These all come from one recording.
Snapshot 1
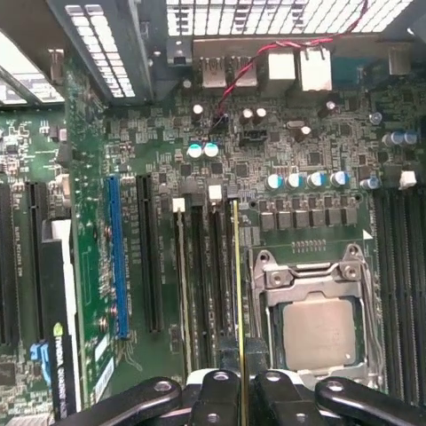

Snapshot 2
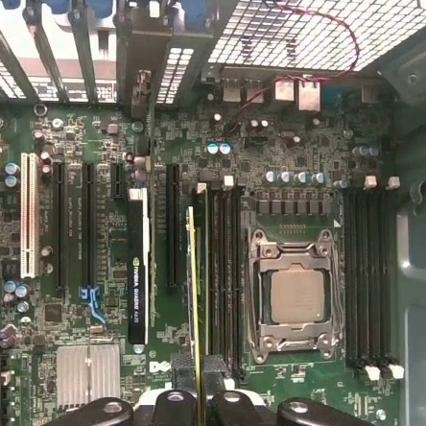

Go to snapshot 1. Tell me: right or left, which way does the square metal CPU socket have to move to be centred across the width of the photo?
Left.

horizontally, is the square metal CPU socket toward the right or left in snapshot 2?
Right.

